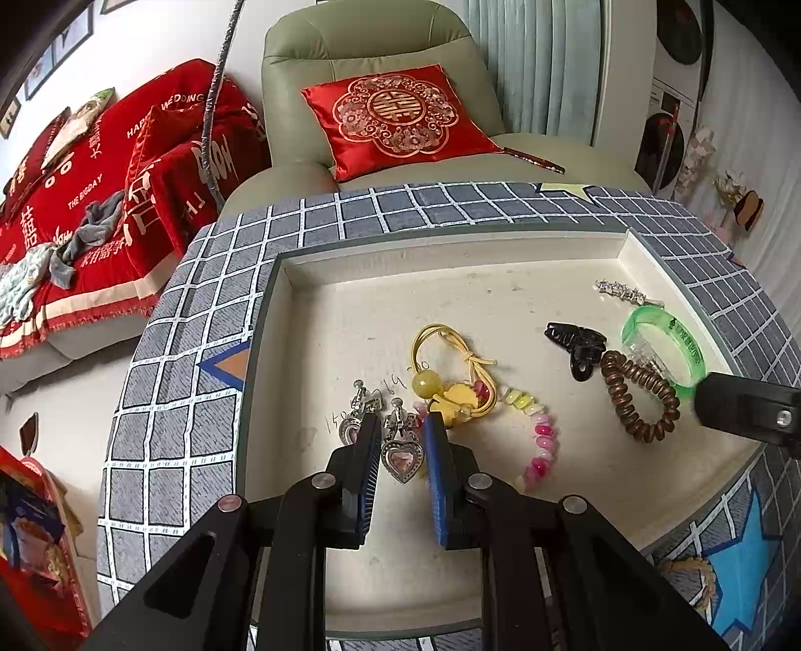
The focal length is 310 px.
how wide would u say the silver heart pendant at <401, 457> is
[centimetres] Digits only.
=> 1.9
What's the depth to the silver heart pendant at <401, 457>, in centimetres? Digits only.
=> 13.0
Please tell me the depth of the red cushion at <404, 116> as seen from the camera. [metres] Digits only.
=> 0.602
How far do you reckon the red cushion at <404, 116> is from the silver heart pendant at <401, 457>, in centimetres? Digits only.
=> 76.1
